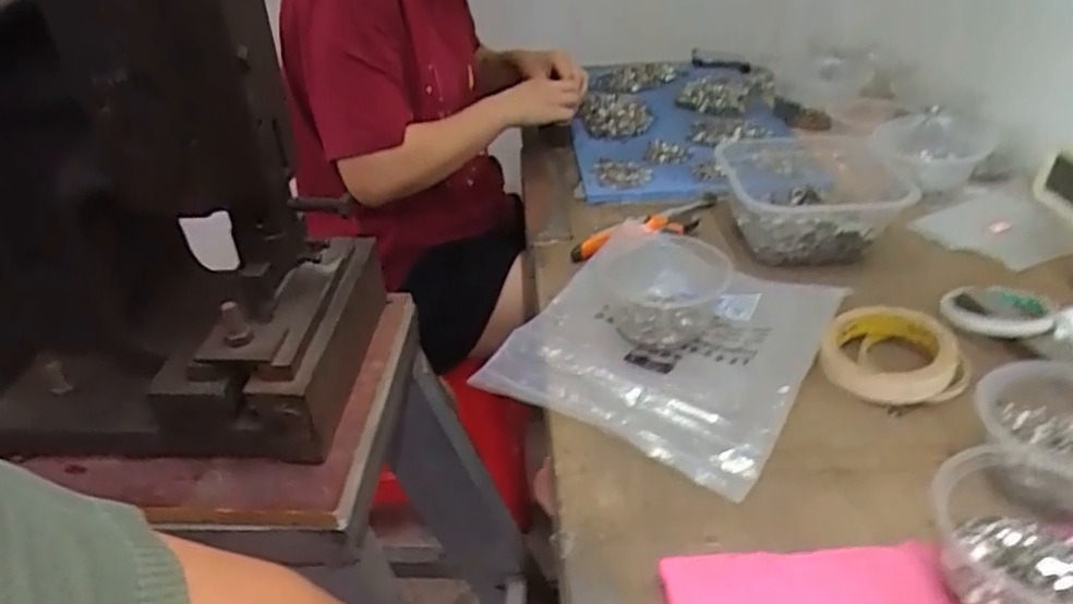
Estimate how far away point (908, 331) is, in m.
0.570
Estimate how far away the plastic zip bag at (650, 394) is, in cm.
62.4
